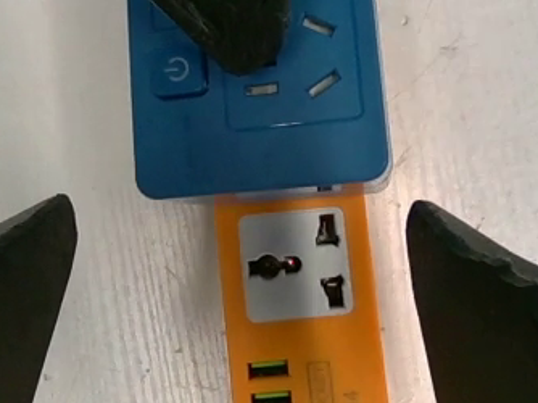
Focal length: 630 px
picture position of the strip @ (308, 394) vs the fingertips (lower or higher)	lower
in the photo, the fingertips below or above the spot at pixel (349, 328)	above
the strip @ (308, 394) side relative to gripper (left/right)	right
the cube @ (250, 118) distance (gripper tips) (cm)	2
